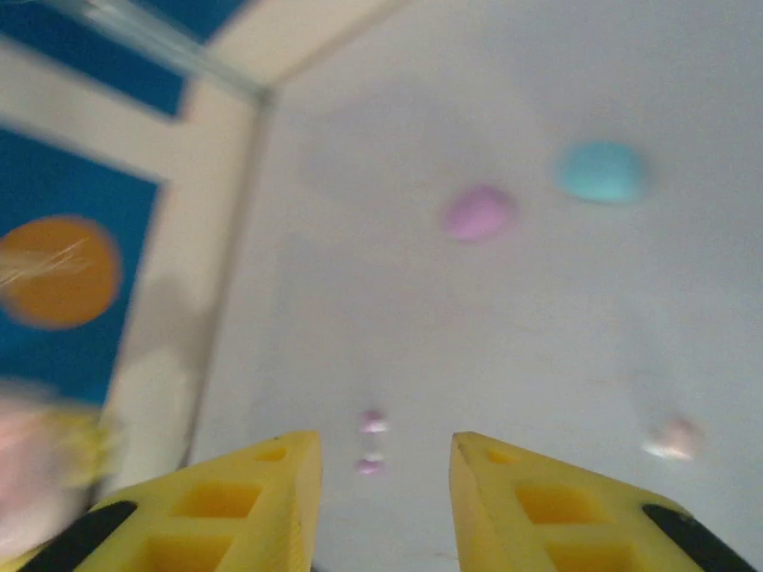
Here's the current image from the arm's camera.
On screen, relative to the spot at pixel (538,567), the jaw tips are higher.
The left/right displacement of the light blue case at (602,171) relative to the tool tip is 0.156 meters right.
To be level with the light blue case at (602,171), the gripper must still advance 0.267 meters.
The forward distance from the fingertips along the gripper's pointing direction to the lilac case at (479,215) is 0.322 meters.
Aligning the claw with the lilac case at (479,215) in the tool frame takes 0.083 meters right and 0.054 meters down.
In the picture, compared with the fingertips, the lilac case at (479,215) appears higher.
